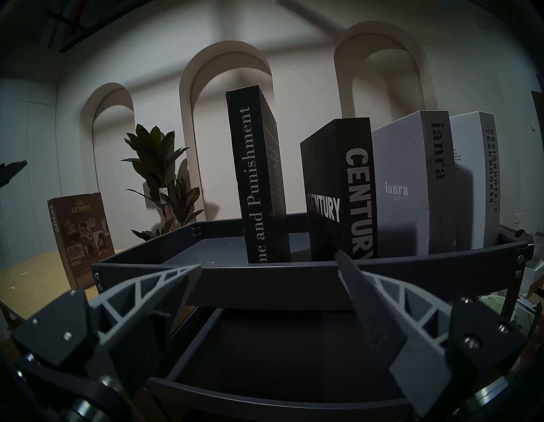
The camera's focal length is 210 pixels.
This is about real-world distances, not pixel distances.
distance from the point at (449, 90) to the point at (161, 188)? 2.45 meters.
How much distance separates the camera from the point at (382, 25)? 1.36 meters.
How far does the point at (438, 76) lie from the point of view of this shot? 1.33 meters.
How far away from the viewer does the point at (161, 188) sit? 1.60 meters.
